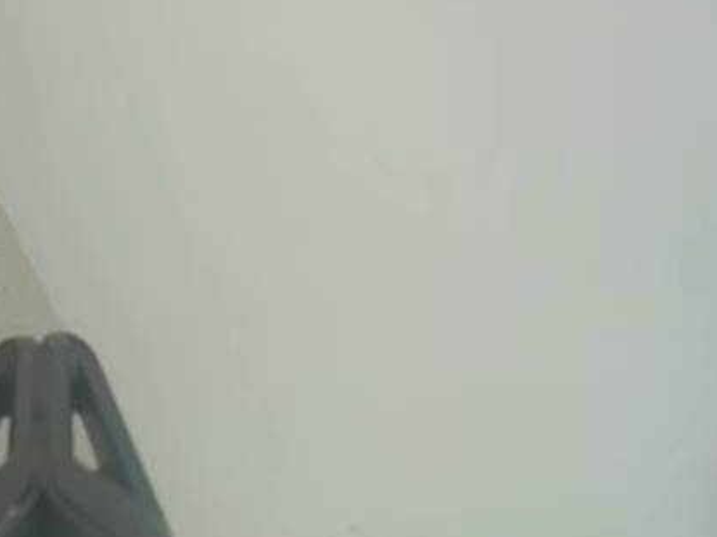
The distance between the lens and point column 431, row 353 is 794 mm.
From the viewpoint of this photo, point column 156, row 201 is 662 mm away.
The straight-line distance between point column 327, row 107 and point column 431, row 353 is 255 mm.
